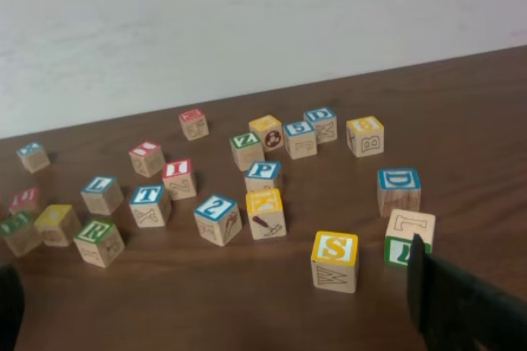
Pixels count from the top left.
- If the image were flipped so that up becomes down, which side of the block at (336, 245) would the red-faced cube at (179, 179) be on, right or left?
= left
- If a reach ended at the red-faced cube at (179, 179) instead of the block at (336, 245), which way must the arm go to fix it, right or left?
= right
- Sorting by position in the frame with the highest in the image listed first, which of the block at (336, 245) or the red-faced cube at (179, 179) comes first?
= the red-faced cube
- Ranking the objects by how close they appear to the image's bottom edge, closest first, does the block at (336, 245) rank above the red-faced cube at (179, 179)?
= yes
